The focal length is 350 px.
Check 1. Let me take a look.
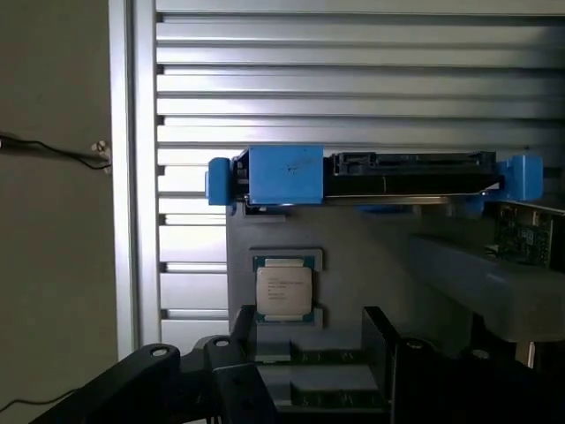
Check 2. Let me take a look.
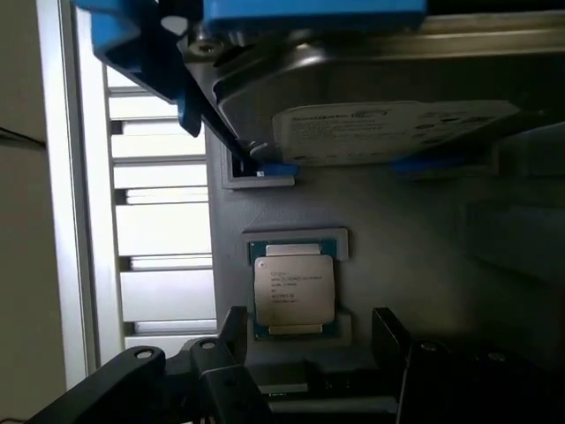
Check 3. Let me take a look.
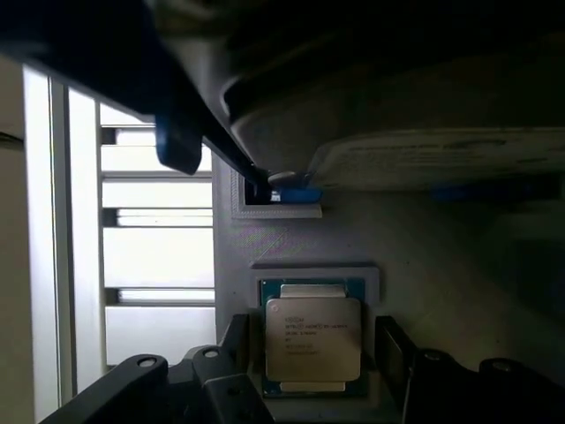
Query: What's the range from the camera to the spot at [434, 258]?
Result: approximately 16.1 cm
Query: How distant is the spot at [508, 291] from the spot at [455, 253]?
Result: approximately 3.1 cm
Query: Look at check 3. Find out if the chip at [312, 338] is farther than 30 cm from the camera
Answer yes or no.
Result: no
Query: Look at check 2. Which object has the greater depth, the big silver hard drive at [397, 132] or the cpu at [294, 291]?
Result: the cpu
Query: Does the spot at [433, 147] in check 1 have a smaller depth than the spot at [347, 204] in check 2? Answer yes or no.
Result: no
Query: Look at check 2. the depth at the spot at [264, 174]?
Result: approximately 17.5 cm
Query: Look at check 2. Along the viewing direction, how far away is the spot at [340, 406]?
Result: approximately 16.8 cm
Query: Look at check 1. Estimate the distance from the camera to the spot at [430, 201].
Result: approximately 12.8 cm
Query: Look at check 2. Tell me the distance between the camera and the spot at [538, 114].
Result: approximately 8.7 cm
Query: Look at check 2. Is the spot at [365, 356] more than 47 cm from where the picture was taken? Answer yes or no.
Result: no
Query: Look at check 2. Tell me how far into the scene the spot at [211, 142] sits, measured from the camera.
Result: approximately 19.2 cm
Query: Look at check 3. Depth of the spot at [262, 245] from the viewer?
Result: approximately 16.0 cm
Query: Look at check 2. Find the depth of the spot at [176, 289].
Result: approximately 20.1 cm
